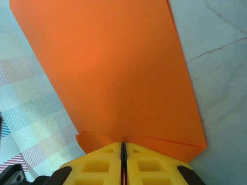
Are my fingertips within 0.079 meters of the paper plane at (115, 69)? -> Yes.
